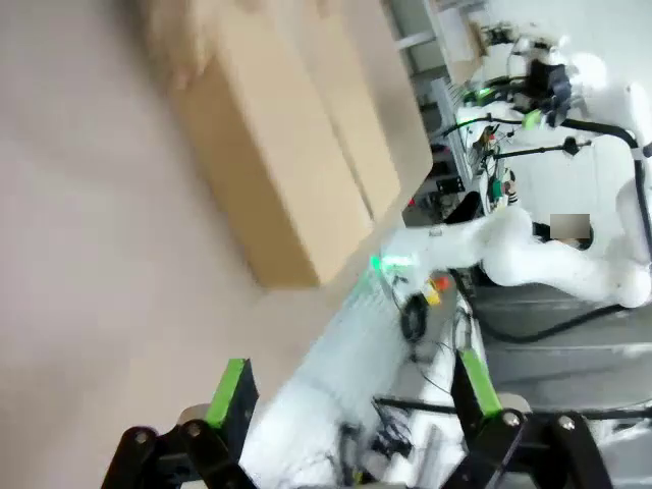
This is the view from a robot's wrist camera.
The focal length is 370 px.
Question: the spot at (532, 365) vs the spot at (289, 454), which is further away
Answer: the spot at (532, 365)

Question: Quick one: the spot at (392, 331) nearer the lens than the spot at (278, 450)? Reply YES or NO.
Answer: NO

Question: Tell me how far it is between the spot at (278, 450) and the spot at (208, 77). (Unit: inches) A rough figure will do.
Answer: 25 inches

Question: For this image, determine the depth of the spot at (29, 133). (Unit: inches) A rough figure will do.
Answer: 9 inches

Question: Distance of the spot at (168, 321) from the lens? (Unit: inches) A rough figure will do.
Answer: 14 inches

